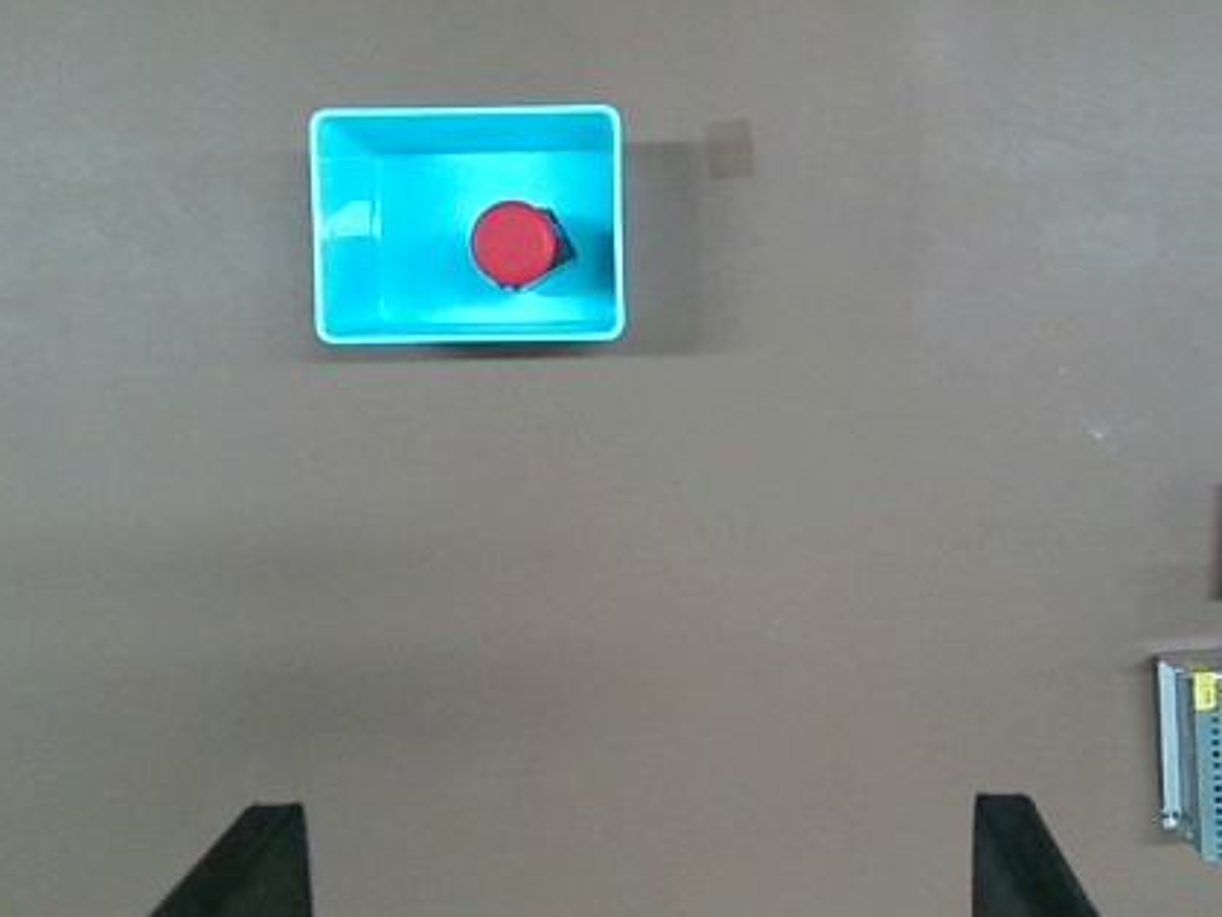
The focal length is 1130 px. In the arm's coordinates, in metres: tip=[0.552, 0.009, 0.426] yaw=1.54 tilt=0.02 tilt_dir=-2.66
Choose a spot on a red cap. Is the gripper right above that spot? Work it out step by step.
Red cap: pixel (513, 240)
Spot straight below the gripper: (711, 461)
Offset right in the image ≈ -0.087 m
Offset up in the image ≈ 0.113 m
Image right, in the arm's axes = (cos(yaw), sin(yaw)) = (cos(1.54), sin(1.54)) = (0.031, 1.000)
Image up, in the arm's axes = (-sin(yaw), cos(yaw)) = (-1.000, 0.031)
Move = offset right × image right + offset up × image up = -0.087 × (0.031, 1.000) + 0.113 × (-1.000, 0.031) = (-0.116, -0.083) m
New position = tip + move = (0.552, 0.009) + (-0.116, -0.083) = (0.436, -0.074) m
Length of the move = √((-0.116)² + (-0.083)²) = 0.143 m
Lined up (within 0.02 m)? 0.143 ≥ 0.02, so no
